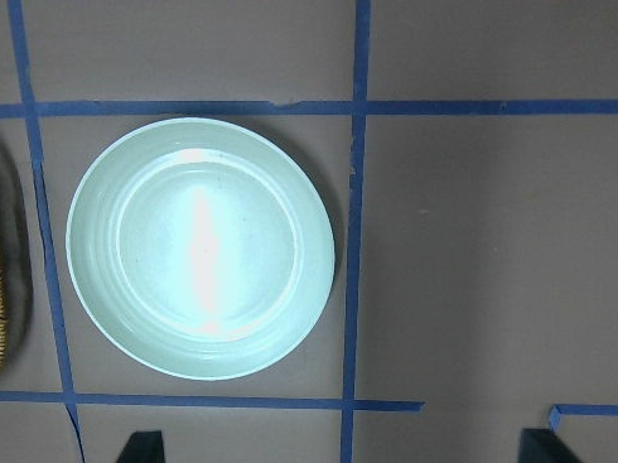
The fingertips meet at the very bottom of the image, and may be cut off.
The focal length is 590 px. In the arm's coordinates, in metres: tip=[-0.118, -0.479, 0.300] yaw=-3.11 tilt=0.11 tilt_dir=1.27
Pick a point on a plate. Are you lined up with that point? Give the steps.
Plate: at (202, 251)
Spot straight below the gripper: (335, 230)
Error right in the picture: about -0.100 m
Error up in the picture: about -0.014 m
Picture right, in the arm's axes = (cos(yaw), sin(yaw)) = (cos(-3.11), sin(-3.11)) = (-1.000, -0.032)
Picture up, in the arm's axes = (-sin(yaw), cos(yaw)) = (0.032, -1.000)
Move = error right * picture right + error up * picture up = -0.100 * (-1.000, -0.032) + (-0.014) * (0.032, -1.000) = (0.100, 0.017) m
Target = tip + move = (-0.118, -0.479) + (0.100, 0.017) = (-0.018, -0.462) m
Distance to move = sqrt(0.100^2 + 0.017^2) = 0.101 m
Lined up (within 0.02 m)? 0.101 >= 0.02, so no
